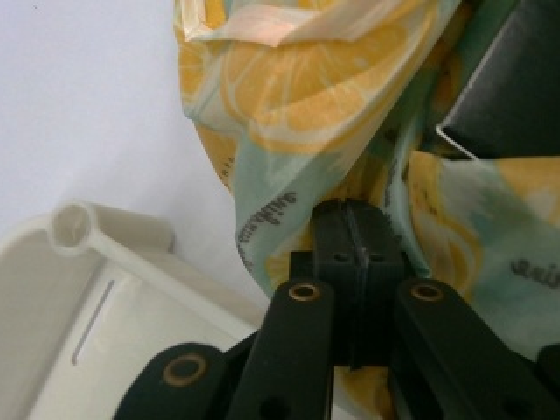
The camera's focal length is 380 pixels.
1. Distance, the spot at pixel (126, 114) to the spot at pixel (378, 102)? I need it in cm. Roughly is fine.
12 cm
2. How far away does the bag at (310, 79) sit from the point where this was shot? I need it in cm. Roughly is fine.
7 cm
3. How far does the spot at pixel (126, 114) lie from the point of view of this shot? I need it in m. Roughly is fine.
0.16 m
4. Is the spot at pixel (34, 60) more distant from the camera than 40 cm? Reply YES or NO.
NO
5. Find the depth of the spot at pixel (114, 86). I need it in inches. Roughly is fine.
6 in
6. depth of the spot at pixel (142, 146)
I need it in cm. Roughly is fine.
15 cm
